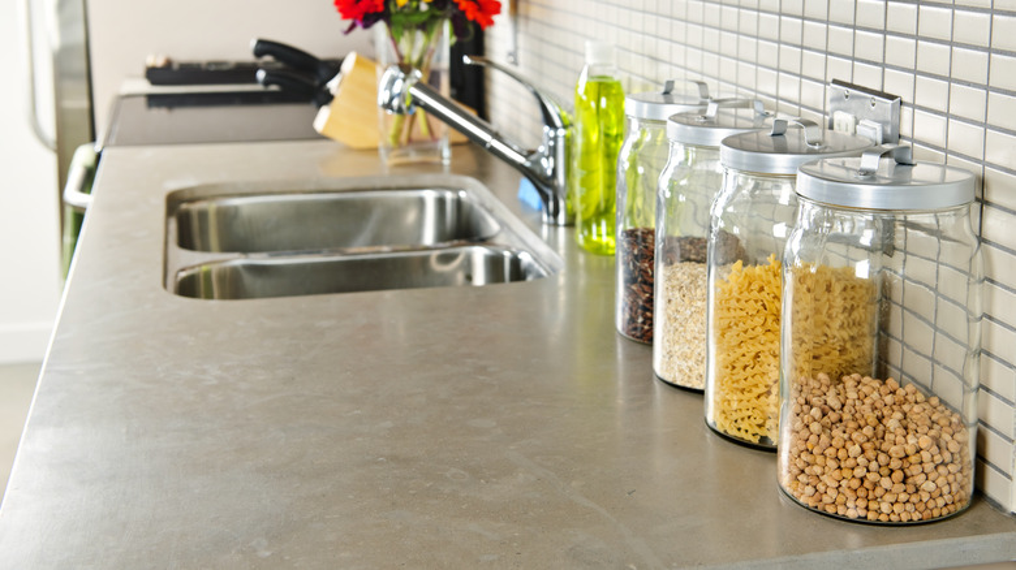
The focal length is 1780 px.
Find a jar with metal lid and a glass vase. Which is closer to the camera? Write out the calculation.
Jar with metal lid: at (879, 339), depth ≈ 130.7 cm
Glass vase: at (434, 73), depth ≈ 265.2 cm
Compare the depths: 130.7 < 265.2
Closer: jar with metal lid
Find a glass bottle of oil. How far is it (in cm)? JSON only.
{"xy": [595, 150], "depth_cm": 206.2}
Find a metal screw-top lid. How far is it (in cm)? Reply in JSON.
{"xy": [885, 181], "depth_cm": 122.1}
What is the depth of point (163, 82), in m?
3.53
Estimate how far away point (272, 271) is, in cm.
211.3
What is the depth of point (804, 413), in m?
1.28
